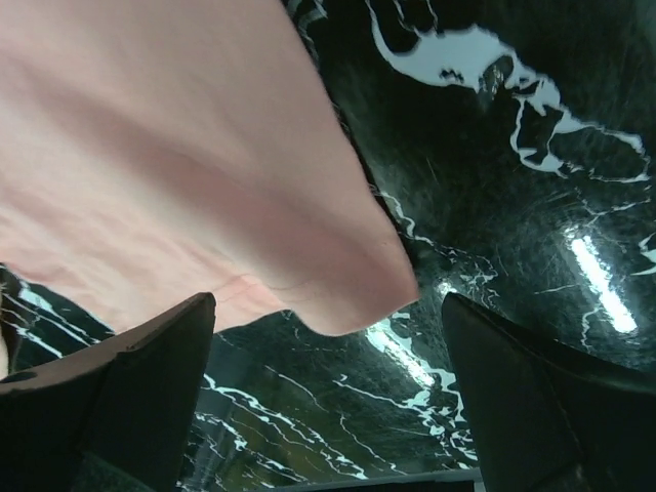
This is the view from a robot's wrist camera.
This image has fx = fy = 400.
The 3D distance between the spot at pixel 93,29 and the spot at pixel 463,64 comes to 11 centimeters.
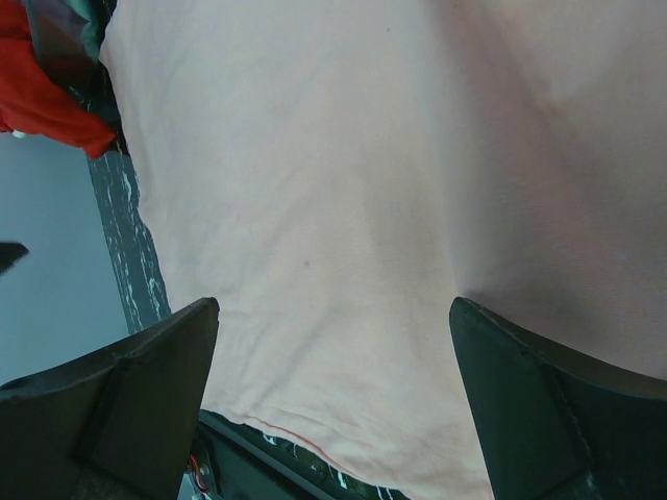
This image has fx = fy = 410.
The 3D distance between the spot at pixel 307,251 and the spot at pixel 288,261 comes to 3 centimeters.
